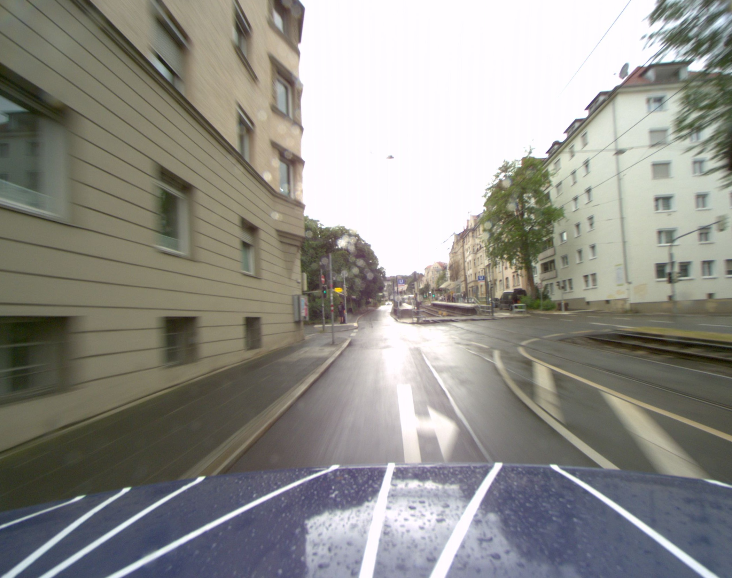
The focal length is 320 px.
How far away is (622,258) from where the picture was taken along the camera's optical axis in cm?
2500

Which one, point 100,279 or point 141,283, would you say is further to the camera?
point 141,283

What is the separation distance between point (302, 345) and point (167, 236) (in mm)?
6243

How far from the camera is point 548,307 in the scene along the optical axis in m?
31.7

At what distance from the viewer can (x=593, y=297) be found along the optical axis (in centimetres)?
2893

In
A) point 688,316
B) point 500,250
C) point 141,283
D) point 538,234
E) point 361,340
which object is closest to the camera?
point 141,283

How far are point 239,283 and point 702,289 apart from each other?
109 ft

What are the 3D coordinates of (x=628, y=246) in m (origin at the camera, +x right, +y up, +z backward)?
(21.42, 3.48, -24.27)

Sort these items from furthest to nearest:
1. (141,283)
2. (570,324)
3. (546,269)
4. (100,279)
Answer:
(546,269) → (570,324) → (141,283) → (100,279)

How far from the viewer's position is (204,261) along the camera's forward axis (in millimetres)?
7281

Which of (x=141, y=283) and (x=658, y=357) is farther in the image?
(x=658, y=357)

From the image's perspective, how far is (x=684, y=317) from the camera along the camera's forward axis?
22963 mm

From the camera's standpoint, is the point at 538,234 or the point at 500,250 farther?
the point at 500,250

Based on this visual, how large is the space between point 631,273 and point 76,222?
31.8m

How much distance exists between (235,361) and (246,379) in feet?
4.39

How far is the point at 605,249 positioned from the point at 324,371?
30.5 metres

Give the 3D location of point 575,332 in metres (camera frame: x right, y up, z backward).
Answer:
(8.61, -1.79, -12.25)

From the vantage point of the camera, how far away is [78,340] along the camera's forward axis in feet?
14.6

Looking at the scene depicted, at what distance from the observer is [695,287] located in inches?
906

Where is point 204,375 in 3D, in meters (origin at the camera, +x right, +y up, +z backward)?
(-3.35, -1.84, -6.88)

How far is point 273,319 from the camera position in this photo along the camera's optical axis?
10.7 m

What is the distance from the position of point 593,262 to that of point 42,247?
35.8 m

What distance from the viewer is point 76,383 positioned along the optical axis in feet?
14.3
